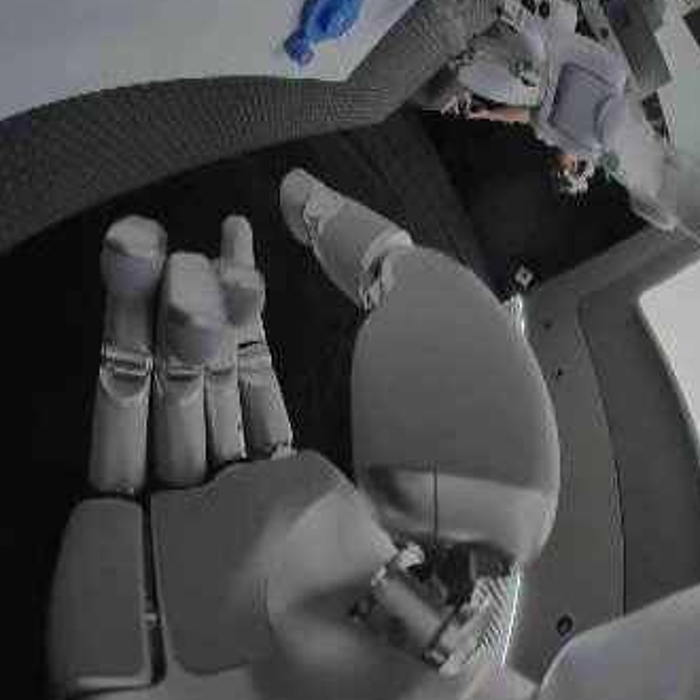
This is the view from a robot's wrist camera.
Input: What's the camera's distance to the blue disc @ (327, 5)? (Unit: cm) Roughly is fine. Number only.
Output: 15
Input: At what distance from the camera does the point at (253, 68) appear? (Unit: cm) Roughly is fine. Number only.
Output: 18
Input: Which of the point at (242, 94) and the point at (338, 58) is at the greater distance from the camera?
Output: point at (338, 58)
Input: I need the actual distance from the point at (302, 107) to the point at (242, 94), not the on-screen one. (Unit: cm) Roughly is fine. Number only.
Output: 14
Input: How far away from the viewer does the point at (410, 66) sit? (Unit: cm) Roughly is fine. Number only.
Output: 44
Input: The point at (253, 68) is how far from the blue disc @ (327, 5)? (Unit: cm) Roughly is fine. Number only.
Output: 8
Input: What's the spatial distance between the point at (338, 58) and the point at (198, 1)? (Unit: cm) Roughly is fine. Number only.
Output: 21
